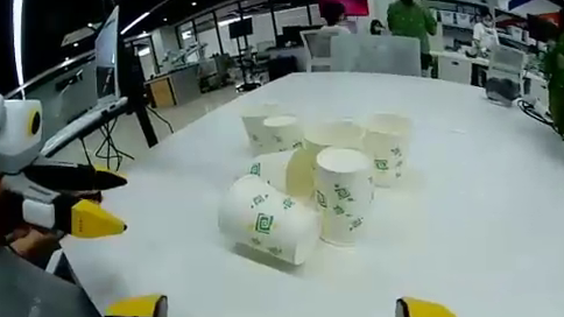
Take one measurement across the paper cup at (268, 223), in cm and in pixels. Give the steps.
True span ≈ 6.0 cm
Opposite edges: (254, 247), (286, 194)
Apparent span = √((286 - 254)² + (247 - 194)²) = 62 px
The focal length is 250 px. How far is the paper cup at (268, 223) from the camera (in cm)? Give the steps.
Distance = focal length · true span / apparent span = 250 · 6.0 / 62 = 24.2 cm
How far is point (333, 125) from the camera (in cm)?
30.4
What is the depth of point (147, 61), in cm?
481.4
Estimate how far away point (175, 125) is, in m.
3.08
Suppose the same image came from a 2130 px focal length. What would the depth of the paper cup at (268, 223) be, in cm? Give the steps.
Distance = focal length · true span / apparent span = 2130 · 6.0 / 62 = 206.1 cm
